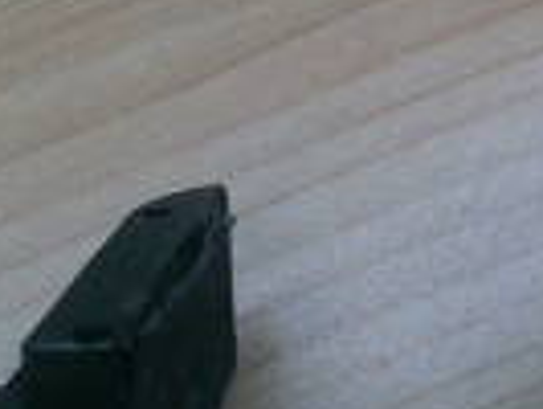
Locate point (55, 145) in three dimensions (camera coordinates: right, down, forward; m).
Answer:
(-0.030, -0.008, 0.129)

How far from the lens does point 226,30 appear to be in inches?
5.38

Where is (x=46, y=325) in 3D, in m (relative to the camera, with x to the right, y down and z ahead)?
(-0.017, 0.009, 0.070)

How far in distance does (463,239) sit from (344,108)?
27 mm

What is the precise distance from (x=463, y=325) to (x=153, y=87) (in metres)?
0.06

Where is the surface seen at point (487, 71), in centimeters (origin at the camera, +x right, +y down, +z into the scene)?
(3.2, -1.9, 12.7)

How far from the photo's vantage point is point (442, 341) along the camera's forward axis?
0.353 ft

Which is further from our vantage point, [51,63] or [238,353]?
[51,63]

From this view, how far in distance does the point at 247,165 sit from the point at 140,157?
0.049ft

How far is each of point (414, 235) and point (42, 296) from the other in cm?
4.8

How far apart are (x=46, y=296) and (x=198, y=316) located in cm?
4.2

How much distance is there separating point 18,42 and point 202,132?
0.03m

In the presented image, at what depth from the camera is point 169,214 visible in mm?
89

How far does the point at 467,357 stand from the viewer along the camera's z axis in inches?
4.18

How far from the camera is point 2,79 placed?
0.446ft

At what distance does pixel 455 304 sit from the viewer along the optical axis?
0.11 m

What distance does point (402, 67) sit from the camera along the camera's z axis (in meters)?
0.13

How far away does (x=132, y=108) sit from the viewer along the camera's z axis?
0.13m

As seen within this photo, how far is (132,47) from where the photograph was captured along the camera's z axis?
0.448 feet
